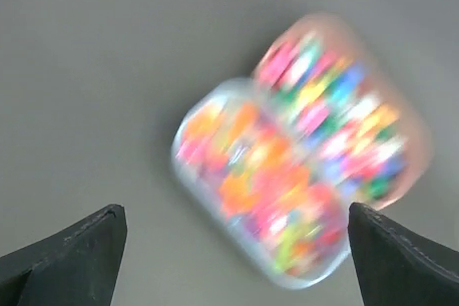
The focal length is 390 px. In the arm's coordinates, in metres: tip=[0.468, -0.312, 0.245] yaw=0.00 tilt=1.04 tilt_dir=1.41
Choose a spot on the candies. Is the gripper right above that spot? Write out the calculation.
Candies: pixel (258, 187)
Spot straight below the gripper: (173, 219)
Offset right in the picture ≈ 0.079 m
Offset up in the picture ≈ 0.030 m
Picture right, in the arm's axes = (cos(yaw), sin(yaw)) = (cos(0.00), sin(0.00)) = (1.000, 0.000)
Picture up, in the arm's axes = (-sin(yaw), cos(yaw)) = (0.000, 1.000)
Move = offset right × picture right + offset up × picture up = 0.079 × (1.000, 0.000) + 0.030 × (0.000, 1.000) = (0.079, 0.030) m
Target = tip + move = (0.468, -0.312) + (0.079, 0.030) = (0.547, -0.282) m
Length of the move = √(0.079² + 0.030²) = 0.085 m
Lined up (within 0.02 m)? 0.085 ≥ 0.02, so no
